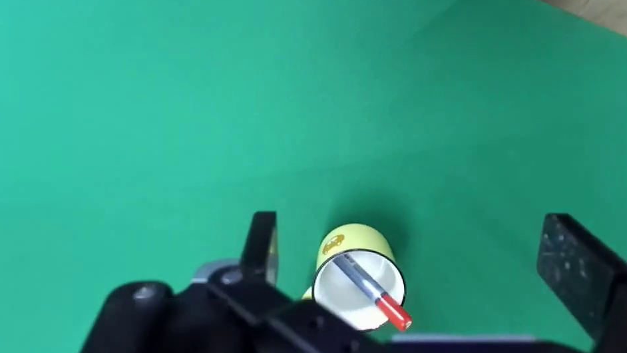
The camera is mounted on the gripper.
<question>I want to know how far point x=490, y=33 is from the camera. Answer in millimeters. Tell me briefly.</question>
<answer>Estimated at 501 mm.</answer>
<question>What depth does the camera see point x=76, y=97 at, in millimeters? Tell me briefly.</question>
<answer>Estimated at 533 mm.</answer>
<question>Could you tell me how far apart point x=86, y=98 and the pen at x=372, y=291 really are, in millimeters? Answer in a sentence.</question>
<answer>I get 369 mm.</answer>
<question>Would the pen at x=372, y=291 be more than 1200 mm from the camera in this shot?</question>
<answer>Nope.</answer>
<question>Checking: how far is point x=348, y=208 from my camera right now, in millimeters? Answer in a sentence.</question>
<answer>That's 558 mm.</answer>
